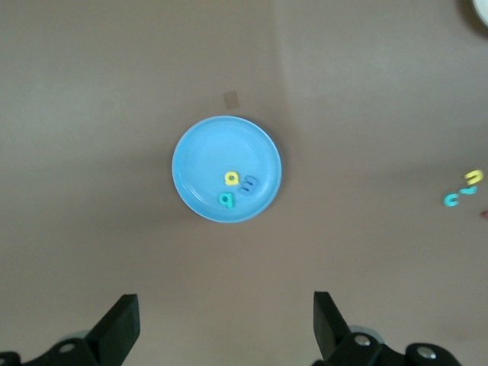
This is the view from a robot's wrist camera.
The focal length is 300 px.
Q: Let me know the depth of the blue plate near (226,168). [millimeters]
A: 556
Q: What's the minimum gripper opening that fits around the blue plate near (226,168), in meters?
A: 0.197
